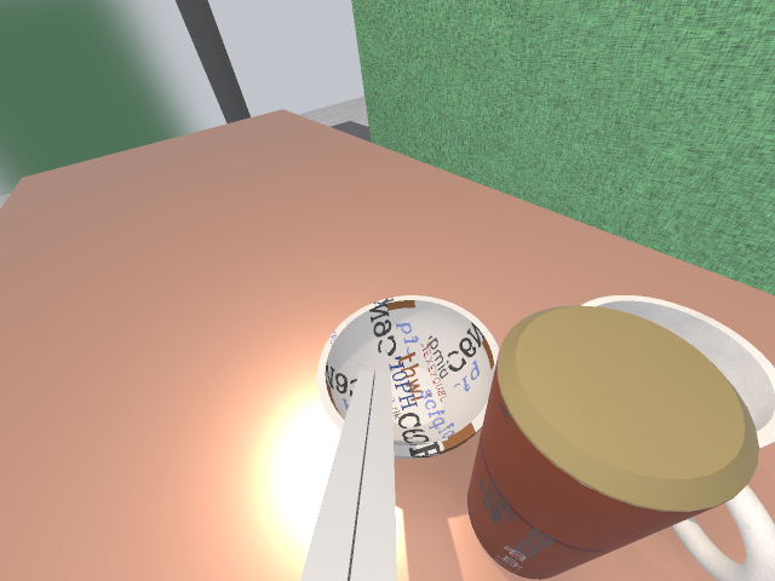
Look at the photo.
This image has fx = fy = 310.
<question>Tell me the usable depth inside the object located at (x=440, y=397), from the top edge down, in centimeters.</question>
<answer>4.3</answer>
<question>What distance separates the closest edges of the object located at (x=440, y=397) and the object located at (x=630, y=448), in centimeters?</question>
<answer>0.5</answer>
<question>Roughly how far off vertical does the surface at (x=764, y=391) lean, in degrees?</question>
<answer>1</answer>
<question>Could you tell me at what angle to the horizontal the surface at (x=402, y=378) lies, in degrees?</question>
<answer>0</answer>
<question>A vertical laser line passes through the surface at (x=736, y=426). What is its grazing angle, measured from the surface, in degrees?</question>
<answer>90</answer>
